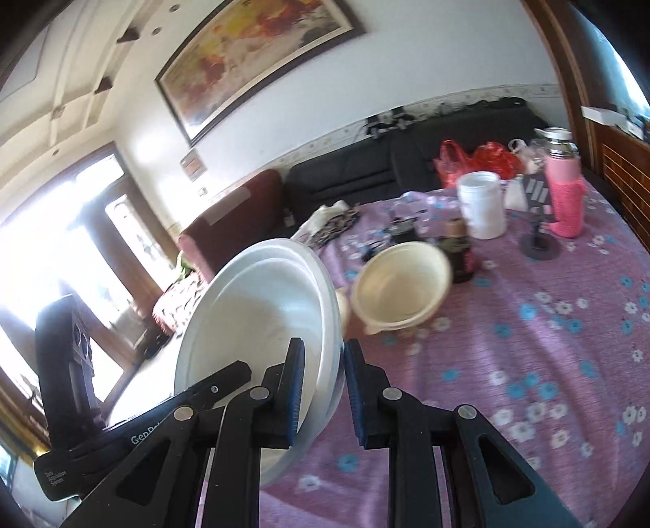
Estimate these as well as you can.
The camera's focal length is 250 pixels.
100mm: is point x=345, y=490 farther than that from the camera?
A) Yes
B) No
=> A) Yes
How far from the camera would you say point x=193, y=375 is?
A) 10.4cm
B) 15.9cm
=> B) 15.9cm
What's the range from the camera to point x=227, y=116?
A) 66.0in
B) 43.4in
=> A) 66.0in
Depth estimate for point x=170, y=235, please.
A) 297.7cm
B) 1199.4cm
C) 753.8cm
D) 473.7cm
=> A) 297.7cm
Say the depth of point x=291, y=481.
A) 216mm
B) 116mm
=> A) 216mm
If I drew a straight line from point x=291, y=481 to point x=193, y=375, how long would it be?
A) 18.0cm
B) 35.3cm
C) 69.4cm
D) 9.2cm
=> A) 18.0cm
